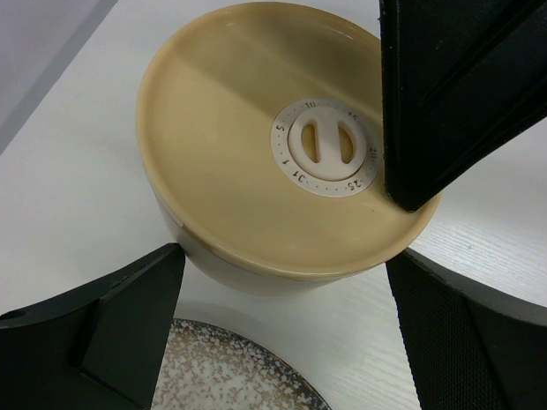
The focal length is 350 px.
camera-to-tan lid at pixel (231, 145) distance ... 11.9 cm
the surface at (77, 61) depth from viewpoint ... 33.4 cm
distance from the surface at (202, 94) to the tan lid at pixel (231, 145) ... 2.2 cm
